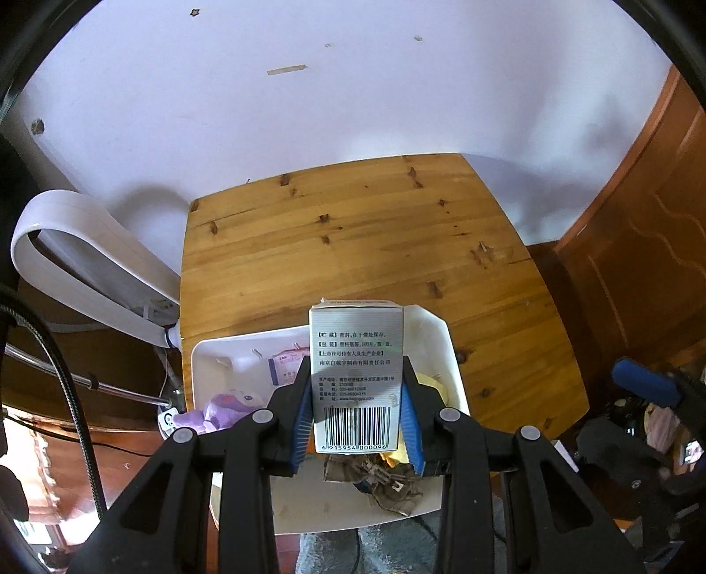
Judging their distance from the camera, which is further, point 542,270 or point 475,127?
point 542,270

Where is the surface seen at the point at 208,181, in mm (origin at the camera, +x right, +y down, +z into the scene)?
(-300, -236, 476)

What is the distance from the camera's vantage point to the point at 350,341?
0.103 metres

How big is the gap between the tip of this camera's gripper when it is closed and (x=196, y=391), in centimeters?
23.6

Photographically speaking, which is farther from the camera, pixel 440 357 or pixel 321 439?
pixel 440 357

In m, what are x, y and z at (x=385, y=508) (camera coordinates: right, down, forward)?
(0.035, 0.226, 0.220)

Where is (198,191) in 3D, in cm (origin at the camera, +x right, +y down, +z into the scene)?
(-33.2, -22.3, 49.0)

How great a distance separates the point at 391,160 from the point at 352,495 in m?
0.596

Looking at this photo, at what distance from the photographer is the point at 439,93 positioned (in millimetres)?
394

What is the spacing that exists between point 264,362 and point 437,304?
26.1 centimetres

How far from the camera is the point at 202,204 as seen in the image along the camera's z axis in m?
0.495

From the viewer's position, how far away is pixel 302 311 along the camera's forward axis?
1.277ft

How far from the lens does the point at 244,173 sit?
0.486 metres

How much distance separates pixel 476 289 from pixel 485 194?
233 mm

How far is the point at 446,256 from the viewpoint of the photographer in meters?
0.423

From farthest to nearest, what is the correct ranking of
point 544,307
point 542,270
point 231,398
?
point 542,270 → point 544,307 → point 231,398

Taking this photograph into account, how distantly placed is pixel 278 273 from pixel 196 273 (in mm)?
160

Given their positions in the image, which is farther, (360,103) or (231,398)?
(360,103)

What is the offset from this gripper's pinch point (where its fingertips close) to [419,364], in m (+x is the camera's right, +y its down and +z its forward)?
(0.089, 0.057, 0.212)

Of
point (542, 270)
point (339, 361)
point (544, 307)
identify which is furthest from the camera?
point (542, 270)

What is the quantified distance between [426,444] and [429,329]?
26.6cm

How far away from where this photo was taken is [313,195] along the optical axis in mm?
481

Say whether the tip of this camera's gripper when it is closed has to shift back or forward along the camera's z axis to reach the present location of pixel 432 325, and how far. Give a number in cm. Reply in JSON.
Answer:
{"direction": "forward", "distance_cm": 19.0}

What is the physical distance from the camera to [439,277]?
40.8 centimetres

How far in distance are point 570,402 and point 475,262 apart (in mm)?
299

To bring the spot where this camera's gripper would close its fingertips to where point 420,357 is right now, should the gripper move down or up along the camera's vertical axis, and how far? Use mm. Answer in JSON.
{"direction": "down", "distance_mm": 48}

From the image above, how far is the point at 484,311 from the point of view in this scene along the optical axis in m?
0.385
